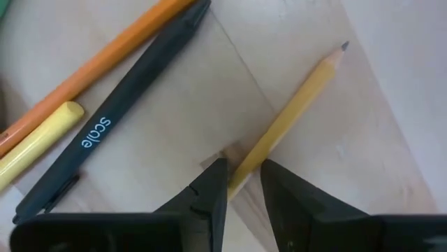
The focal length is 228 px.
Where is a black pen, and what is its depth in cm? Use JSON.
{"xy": [105, 121], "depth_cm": 10.1}
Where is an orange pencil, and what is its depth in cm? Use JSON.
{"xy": [98, 66], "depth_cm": 9.8}
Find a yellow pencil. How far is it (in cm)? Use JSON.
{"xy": [289, 115], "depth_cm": 10.4}
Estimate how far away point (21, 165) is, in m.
0.11
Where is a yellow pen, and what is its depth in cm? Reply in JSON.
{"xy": [38, 136], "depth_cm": 10.5}
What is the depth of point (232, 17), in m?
0.10
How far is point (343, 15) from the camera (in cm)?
9.3
